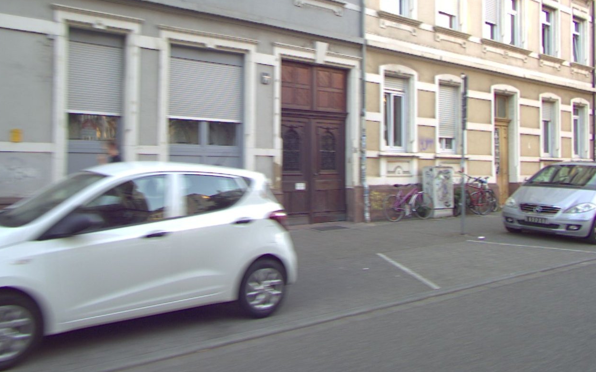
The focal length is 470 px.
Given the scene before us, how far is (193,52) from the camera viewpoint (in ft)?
30.4

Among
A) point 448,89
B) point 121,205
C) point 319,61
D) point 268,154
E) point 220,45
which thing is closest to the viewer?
point 121,205

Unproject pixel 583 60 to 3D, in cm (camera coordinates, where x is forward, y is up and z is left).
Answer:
(2030, 491, -1140)

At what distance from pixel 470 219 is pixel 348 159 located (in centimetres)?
354

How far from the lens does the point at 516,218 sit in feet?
35.0

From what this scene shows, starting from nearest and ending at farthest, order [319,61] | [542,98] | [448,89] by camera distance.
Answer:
1. [319,61]
2. [448,89]
3. [542,98]

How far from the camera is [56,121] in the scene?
749 cm

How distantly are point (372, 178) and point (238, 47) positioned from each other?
4980 mm

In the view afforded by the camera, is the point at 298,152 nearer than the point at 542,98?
Yes

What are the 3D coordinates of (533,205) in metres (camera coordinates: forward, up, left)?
(10.51, -0.37, -4.82)

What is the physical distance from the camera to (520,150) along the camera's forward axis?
57.1ft

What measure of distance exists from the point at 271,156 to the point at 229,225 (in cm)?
601

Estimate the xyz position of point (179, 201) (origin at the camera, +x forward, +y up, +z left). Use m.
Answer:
(4.21, -0.14, 1.08)

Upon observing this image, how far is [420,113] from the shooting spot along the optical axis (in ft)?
45.4

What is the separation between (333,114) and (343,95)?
0.54 meters

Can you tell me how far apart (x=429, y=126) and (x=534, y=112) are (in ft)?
20.1

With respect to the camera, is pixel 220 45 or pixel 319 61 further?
pixel 319 61

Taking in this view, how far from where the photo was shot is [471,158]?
609 inches

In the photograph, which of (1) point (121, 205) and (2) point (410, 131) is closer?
(1) point (121, 205)

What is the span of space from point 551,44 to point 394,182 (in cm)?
1071

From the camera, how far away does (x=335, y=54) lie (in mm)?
11480

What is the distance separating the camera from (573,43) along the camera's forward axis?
20.4 meters

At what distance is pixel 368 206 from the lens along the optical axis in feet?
40.6
